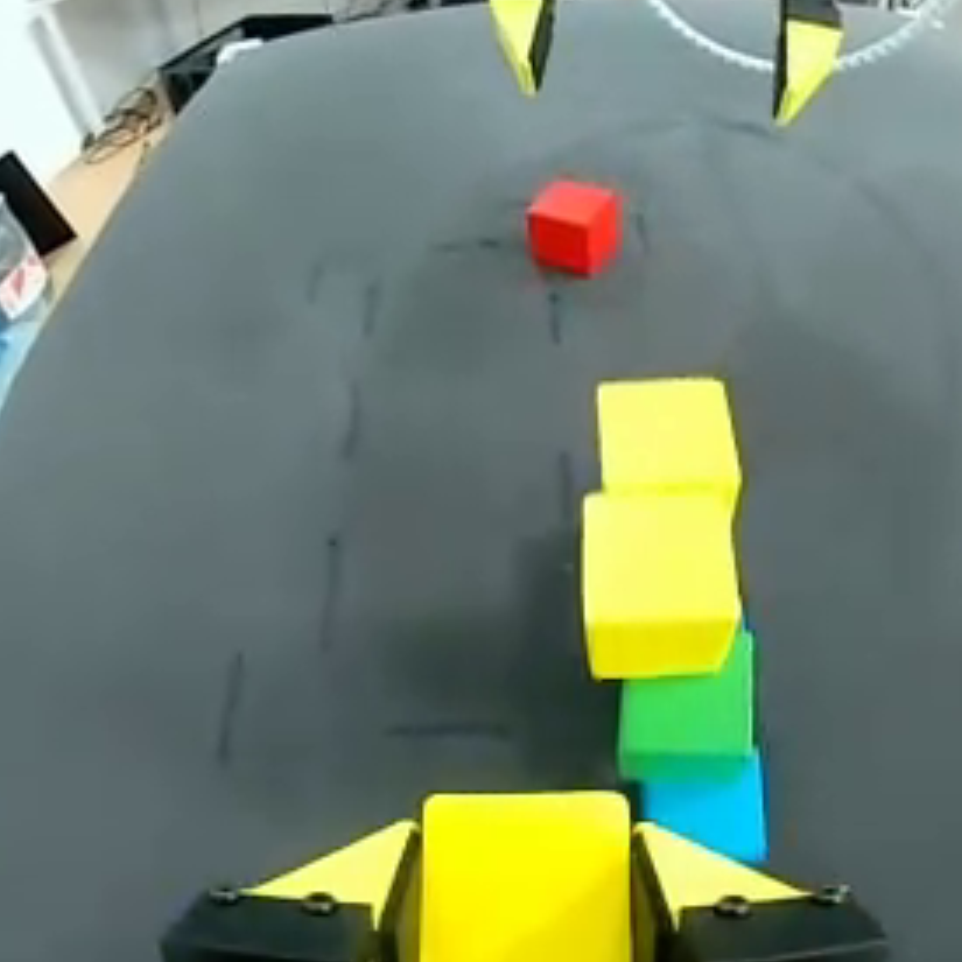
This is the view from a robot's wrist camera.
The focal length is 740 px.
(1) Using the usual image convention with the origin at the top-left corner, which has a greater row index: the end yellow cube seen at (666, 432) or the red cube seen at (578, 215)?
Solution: the end yellow cube
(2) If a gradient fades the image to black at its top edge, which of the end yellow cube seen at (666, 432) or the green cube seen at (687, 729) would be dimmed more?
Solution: the end yellow cube
